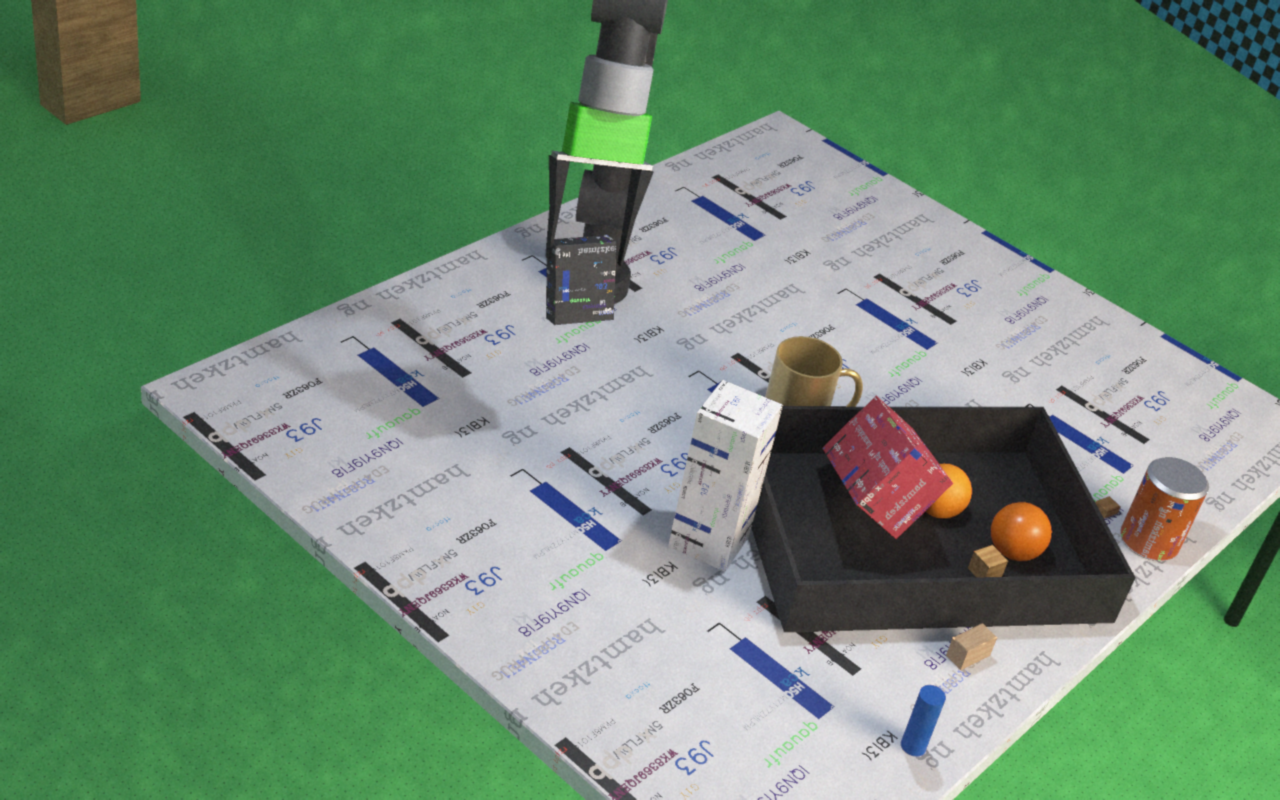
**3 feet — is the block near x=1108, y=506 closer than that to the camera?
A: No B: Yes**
A

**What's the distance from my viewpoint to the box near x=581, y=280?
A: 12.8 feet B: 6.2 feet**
B

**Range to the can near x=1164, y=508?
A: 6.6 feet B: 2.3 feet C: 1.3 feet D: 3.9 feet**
A

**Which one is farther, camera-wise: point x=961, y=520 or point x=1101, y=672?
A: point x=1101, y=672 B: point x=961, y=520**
A

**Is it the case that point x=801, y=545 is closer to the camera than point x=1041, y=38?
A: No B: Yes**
B

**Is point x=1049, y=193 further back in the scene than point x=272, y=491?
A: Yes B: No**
A

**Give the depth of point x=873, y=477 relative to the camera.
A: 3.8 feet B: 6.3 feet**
B

